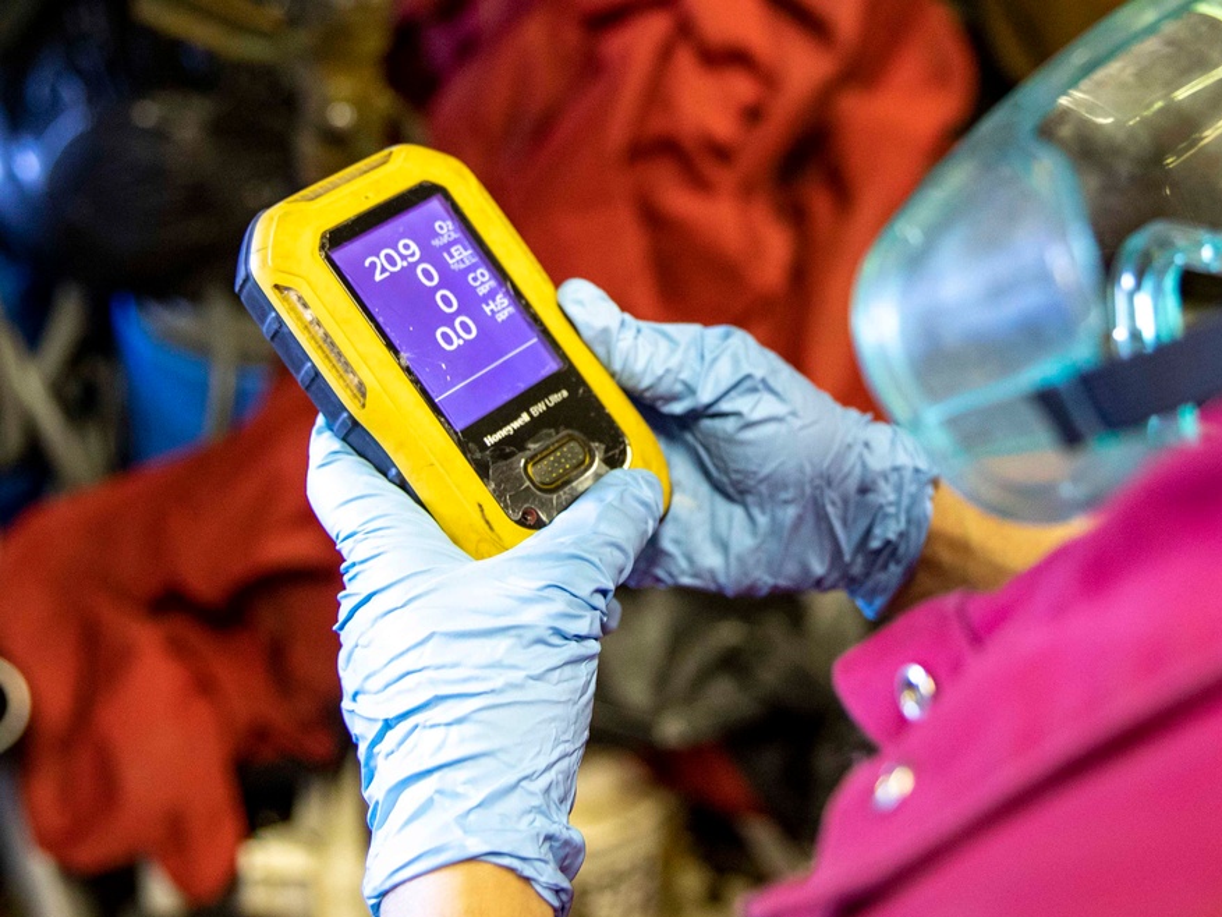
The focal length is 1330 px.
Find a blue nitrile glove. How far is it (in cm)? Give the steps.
Position in the image: (760, 464)
Endpoints: (559, 297), (902, 581)
Apparent size = √((902 − 559)² + (581 − 297)²) = 445 px
Real size ≈ 16.7 cm
Depth = focal length × real size ÷ apparent size = 1330 × 16.7 ÷ 445 = 49.9 cm
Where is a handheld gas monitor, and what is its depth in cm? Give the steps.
Position in the image: (438, 346)
Endpoints: (296, 195), (576, 496)
Apparent size = √((576 − 296)² + (496 − 195)²) = 411 px
Real size ≈ 13.4 cm
Depth = focal length × real size ÷ apparent size = 1330 × 13.4 ÷ 411 = 43.4 cm
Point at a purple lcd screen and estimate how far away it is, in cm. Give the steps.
Position in the image: (446, 311)
Endpoints: (379, 227), (513, 397)
Apparent size = √((513 − 379)² + (397 − 227)²) = 216 px
Real size ≈ 7.1 cm
Depth = focal length × real size ÷ apparent size = 1330 × 7.1 ÷ 216 = 43.7 cm
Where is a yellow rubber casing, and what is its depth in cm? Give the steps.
Position in the image: (372, 358)
Endpoints: (305, 191), (665, 509)
Apparent size = √((665 − 305)² + (509 − 191)²) = 480 px
Real size ≈ 15.1 cm
Depth = focal length × real size ÷ apparent size = 1330 × 15.1 ÷ 480 = 41.8 cm
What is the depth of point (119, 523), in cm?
67.1
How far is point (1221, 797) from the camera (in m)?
0.29
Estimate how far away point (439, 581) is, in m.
0.41
